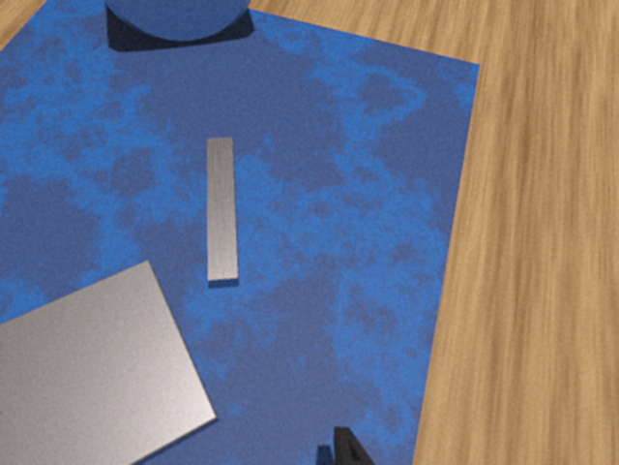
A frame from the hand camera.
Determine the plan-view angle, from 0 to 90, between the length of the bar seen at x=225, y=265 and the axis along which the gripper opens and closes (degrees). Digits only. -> 83
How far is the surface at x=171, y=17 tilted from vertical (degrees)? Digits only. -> 0
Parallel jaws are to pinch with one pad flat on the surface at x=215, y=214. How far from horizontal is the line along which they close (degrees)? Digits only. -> 90
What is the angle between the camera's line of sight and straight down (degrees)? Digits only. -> 28
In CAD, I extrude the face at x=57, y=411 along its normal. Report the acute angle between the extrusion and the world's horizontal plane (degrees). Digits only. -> 90
